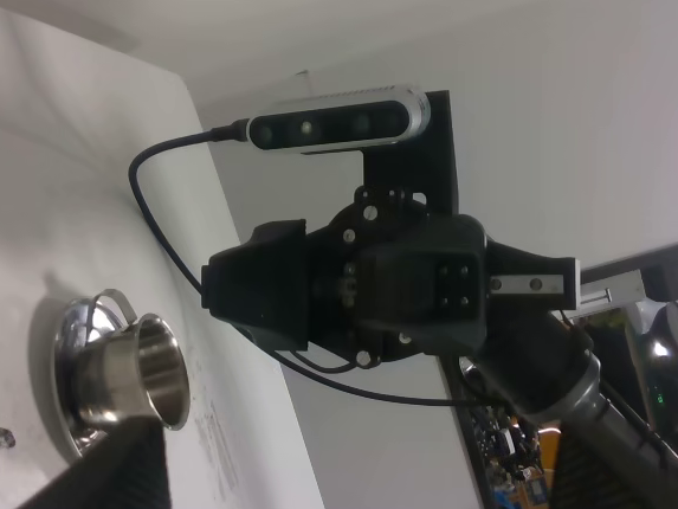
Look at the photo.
closest between the point at 559,56 and the point at 130,227: point at 130,227
the point at 103,111 depth (from camera) (m): 0.49
camera range to the point at 665,210 (m): 0.90
closer: the point at 350,10 or the point at 606,258: point at 350,10
measured depth of the point at 308,56 (m): 0.84
line length the point at 350,10 to the point at 665,210 (m): 0.47
real distance the point at 559,56 to the point at 308,56 (m): 0.30
real distance the point at 103,111 to the point at 130,227 (m): 0.08
